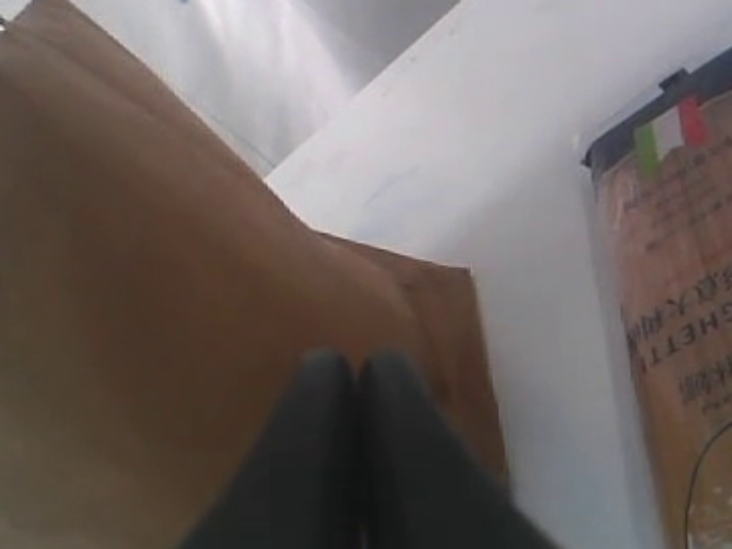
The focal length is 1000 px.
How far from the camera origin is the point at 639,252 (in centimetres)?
41.5

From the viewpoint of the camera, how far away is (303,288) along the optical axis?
15.85 inches

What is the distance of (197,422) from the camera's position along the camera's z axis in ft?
1.18

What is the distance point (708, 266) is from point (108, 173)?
0.22 m

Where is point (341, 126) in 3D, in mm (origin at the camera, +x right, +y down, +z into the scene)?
(-20, -124, 829)

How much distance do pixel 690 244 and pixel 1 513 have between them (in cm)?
26.7

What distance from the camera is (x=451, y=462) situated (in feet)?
0.31

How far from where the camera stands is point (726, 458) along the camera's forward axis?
0.32 m

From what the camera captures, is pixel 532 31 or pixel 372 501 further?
pixel 532 31

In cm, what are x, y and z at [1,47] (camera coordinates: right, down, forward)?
(-12.2, -7.5, 32.5)

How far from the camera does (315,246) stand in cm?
43.3

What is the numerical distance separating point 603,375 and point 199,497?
0.17 meters

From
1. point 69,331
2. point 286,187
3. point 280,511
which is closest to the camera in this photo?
point 280,511

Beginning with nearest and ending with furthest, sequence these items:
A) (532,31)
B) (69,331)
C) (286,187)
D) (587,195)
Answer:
1. (69,331)
2. (587,195)
3. (532,31)
4. (286,187)

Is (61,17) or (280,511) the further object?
(61,17)

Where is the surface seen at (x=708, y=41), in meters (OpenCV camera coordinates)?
(0.172, -0.117, 0.500)

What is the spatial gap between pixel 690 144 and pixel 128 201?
239mm

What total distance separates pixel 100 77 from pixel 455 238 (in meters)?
0.26

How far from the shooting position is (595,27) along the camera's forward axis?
0.60m

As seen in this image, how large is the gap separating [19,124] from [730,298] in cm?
25.0

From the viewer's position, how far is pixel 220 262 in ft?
1.21

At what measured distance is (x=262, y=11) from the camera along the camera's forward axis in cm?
85.4

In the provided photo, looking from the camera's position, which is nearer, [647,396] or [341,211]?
[647,396]
